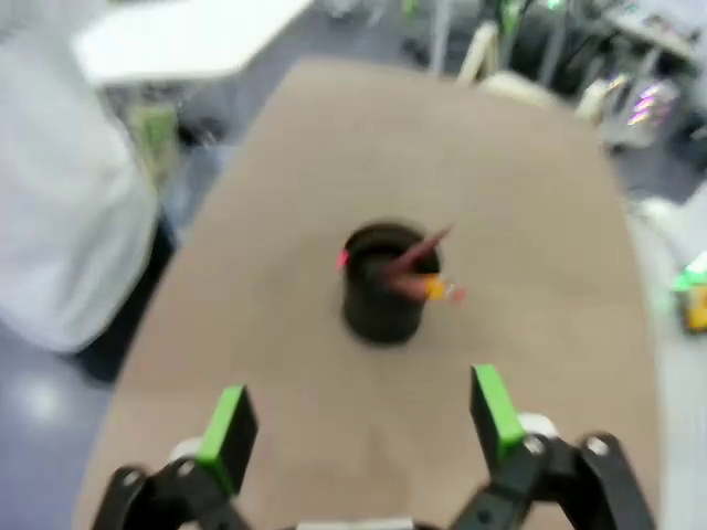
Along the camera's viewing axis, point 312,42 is 274.3 cm out.
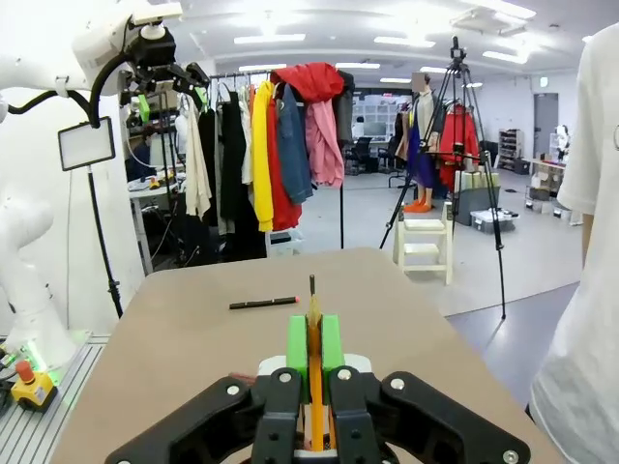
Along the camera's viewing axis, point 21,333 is 59.2 cm out.
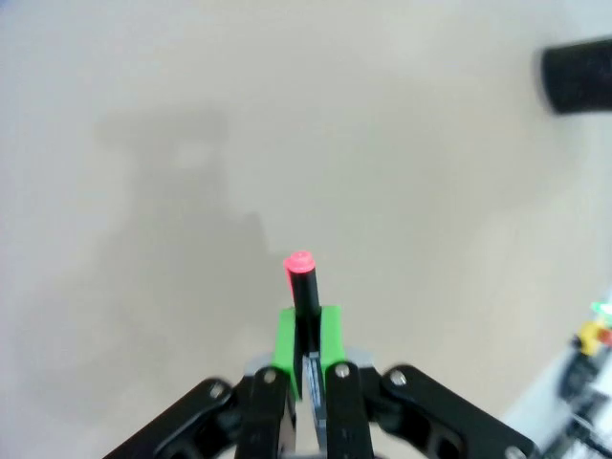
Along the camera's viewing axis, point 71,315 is 18.7 cm out.
